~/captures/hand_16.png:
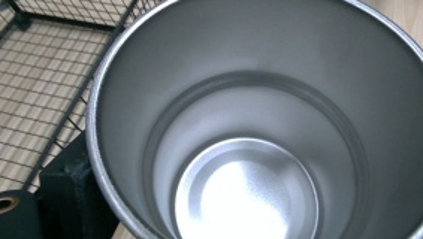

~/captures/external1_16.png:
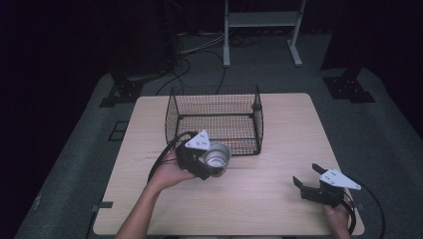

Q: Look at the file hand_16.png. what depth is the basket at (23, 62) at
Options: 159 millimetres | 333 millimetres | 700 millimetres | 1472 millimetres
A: 333 millimetres
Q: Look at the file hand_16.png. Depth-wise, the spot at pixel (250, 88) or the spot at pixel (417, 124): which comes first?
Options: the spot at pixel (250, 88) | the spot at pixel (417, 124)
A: the spot at pixel (417, 124)
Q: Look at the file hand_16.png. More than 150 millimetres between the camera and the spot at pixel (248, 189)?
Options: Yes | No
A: No
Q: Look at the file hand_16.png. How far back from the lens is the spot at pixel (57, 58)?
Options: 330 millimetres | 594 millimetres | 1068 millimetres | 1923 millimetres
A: 330 millimetres
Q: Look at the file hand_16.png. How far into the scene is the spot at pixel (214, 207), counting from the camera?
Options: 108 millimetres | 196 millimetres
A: 108 millimetres
